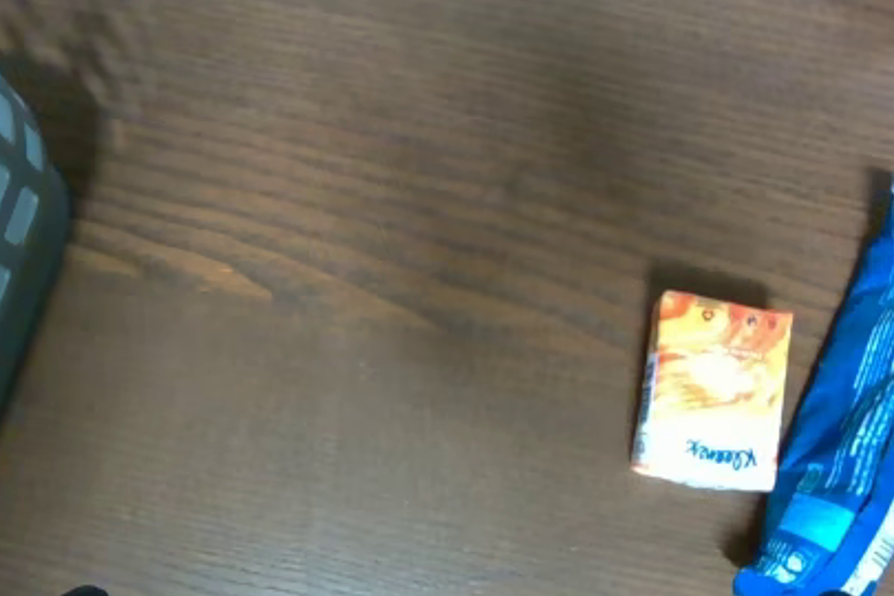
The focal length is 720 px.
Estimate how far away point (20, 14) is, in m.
0.346
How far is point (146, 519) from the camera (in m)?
0.311
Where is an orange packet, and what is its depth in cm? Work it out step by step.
Pixel: (716, 371)
Edges: (700, 487), (729, 304)
Apparent span = √((729 − 700)² + (487 − 304)²) = 185 px
Physical span ≈ 7.5 cm
Distance = focal length × physical span ÷ apparent span = 720 × 7.5 ÷ 185 = 29.2 cm
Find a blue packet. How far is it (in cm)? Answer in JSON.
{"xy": [873, 422], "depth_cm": 28.4}
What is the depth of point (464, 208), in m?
0.331
